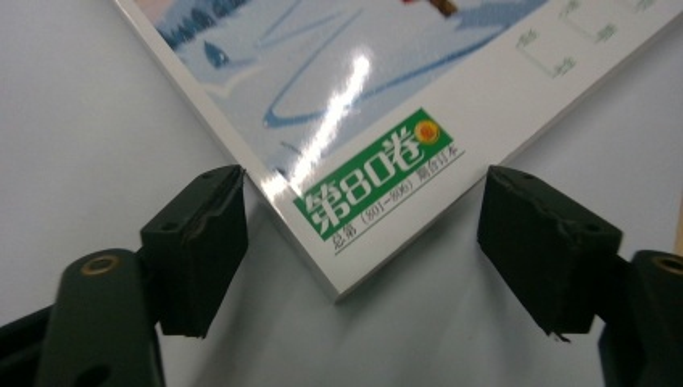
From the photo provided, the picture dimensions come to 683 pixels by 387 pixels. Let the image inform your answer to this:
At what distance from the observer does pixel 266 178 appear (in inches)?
3.96

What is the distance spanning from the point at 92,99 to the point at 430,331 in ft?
0.472

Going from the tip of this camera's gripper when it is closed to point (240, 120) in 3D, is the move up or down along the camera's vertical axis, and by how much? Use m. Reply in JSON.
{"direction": "up", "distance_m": 0.024}

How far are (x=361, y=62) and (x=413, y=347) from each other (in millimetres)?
96

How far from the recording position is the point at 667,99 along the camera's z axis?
5.74 inches

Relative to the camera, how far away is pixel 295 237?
3.80 inches

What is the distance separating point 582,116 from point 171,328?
159 mm

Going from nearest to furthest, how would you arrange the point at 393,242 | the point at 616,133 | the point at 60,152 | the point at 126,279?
the point at 126,279
the point at 393,242
the point at 60,152
the point at 616,133

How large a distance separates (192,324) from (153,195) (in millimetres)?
61

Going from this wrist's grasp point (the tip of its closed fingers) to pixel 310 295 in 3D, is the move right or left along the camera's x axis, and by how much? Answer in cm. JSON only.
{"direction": "left", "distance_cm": 2.0}

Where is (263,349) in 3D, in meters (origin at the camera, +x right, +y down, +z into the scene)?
(-0.025, 0.049, 0.111)

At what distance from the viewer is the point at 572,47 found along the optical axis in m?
0.126

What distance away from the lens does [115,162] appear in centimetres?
11.7

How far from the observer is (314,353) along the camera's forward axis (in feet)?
0.363

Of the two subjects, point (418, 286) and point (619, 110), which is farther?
point (619, 110)

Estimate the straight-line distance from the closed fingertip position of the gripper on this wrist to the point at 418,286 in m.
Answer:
0.035

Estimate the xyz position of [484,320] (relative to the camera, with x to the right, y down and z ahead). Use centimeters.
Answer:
(4.8, 4.3, 11.8)

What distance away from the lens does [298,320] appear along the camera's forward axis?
4.48 inches

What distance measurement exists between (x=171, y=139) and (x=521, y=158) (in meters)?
0.120

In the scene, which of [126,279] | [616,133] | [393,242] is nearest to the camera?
[126,279]

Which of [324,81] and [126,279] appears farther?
[324,81]

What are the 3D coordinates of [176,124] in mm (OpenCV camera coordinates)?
(-53, -22, 112)

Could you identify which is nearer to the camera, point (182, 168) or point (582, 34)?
point (182, 168)

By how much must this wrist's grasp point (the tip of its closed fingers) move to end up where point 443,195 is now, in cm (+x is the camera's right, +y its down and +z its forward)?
(2.0, -0.1, -1.0)

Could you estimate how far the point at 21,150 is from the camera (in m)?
0.118

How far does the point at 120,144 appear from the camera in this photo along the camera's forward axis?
4.71 inches

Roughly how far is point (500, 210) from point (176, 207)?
3.16 inches
